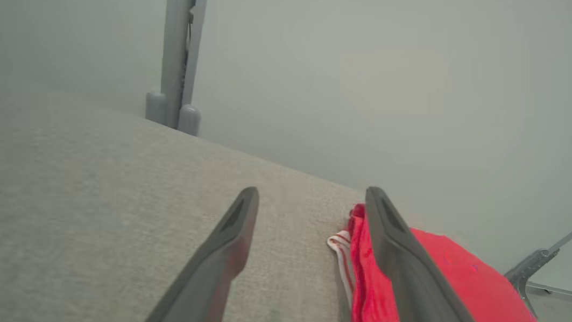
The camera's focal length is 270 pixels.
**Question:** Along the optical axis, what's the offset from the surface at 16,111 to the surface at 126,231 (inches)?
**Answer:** Just about -2.2 in.

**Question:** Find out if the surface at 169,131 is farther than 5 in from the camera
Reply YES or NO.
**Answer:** YES

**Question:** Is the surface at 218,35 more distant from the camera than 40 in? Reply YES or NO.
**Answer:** NO

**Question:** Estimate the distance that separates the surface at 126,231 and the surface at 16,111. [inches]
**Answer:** roughly 6.1 in

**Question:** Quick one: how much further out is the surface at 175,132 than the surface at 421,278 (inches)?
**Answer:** About 8.5 in further away.

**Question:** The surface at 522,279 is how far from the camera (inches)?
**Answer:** I'd estimate 27.1 in.

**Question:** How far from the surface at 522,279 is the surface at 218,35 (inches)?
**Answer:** I get 39.4 in.

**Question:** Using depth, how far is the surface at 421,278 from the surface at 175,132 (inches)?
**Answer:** My estimate is 10.5 in.

